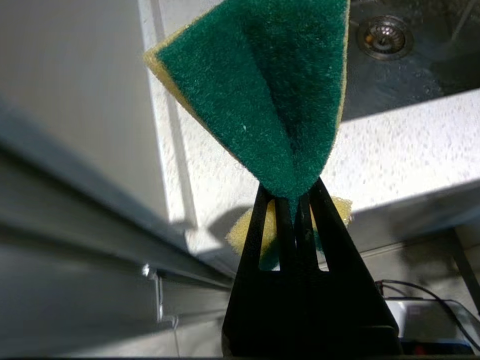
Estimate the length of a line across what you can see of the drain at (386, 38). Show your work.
Physical size ≈ 11.6 cm
Endpoints: (357, 38), (412, 38)
Apparent size = 412 − 357 = 55 px
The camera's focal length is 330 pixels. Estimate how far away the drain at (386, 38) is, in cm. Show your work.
Distance from the camera = focal length × physical size ÷ apparent size = 330 × 11.6 ÷ 55 = 69.6 cm
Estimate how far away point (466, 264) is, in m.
1.014
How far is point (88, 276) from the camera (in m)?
0.210
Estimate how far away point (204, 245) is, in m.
0.320
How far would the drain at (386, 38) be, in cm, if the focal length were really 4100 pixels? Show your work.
Distance from the camera = focal length × physical size ÷ apparent size = 4100 × 11.6 ÷ 55 = 864.7 cm
